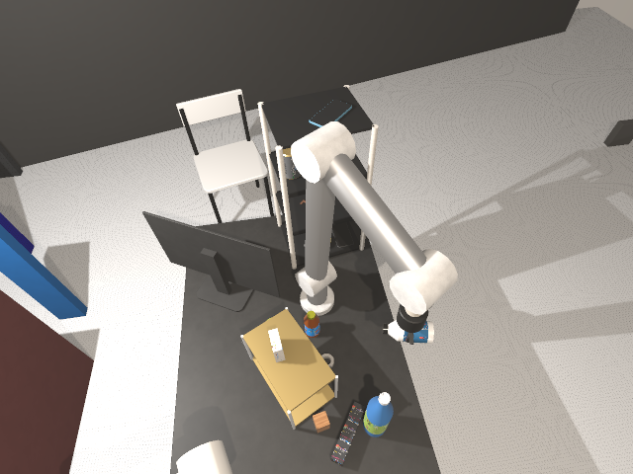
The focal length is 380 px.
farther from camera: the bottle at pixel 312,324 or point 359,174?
The bottle at pixel 312,324
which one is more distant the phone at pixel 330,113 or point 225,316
Point 225,316
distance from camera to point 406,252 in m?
Approx. 0.84 m
